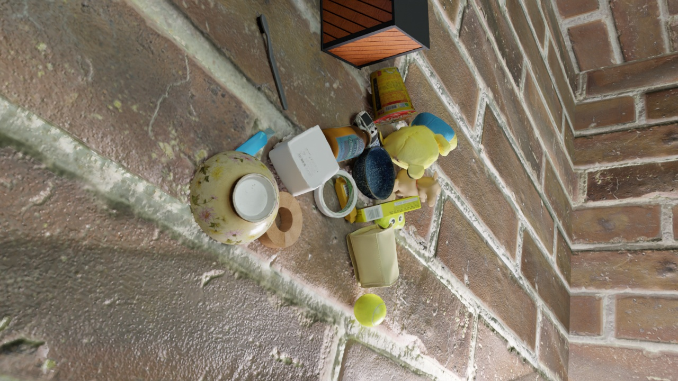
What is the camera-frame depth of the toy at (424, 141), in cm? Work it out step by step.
Edges: (395, 164), (445, 121)
Real span across the line of sight ≈ 15.4 cm
Span in pixels = sqrt((445 - 395)^2 + (164 - 121)^2) = 66 px
Focal length ≈ 490 px
Depth = focal length * real span / span in pixels = 490 * 15.4 / 66 = 114.3 cm
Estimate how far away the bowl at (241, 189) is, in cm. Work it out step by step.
Edges: (234, 150), (234, 244)
Real span across the line of sight ≈ 13.9 cm
Span in pixels = 244 - 150 = 94 px
Depth = focal length * real span / span in pixels = 490 * 13.9 / 94 = 72.5 cm
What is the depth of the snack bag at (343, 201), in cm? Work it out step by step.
Edges: (340, 176), (353, 222)
Real span across the line of sight ≈ 9.9 cm
Span in pixels = sqrt((353 - 340)^2 + (222 - 176)^2) = 48 px
Depth = focal length * real span / span in pixels = 490 * 9.9 / 48 = 101.1 cm
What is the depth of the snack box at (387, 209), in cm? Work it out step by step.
Edges: (356, 217), (419, 201)
Real span across the line of sight ≈ 14.0 cm
Span in pixels = sqrt((419 - 356)^2 + (217 - 201)^2) = 65 px
Depth = focal length * real span / span in pixels = 490 * 14.0 / 65 = 105.5 cm
